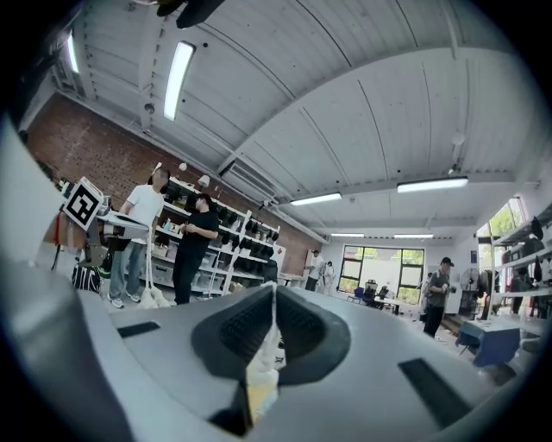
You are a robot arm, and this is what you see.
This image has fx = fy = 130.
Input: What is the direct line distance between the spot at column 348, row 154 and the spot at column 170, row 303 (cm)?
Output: Estimated: 367.0 cm.
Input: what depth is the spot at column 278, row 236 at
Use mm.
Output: About 3429 mm from the camera.
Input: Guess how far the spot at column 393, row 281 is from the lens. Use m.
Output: It's 3.379 m away.
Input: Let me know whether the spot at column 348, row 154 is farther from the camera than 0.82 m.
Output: Yes
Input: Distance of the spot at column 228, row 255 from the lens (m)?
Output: Depth: 2.644 m.
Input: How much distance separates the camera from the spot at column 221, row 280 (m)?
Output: 2.395 m from the camera.
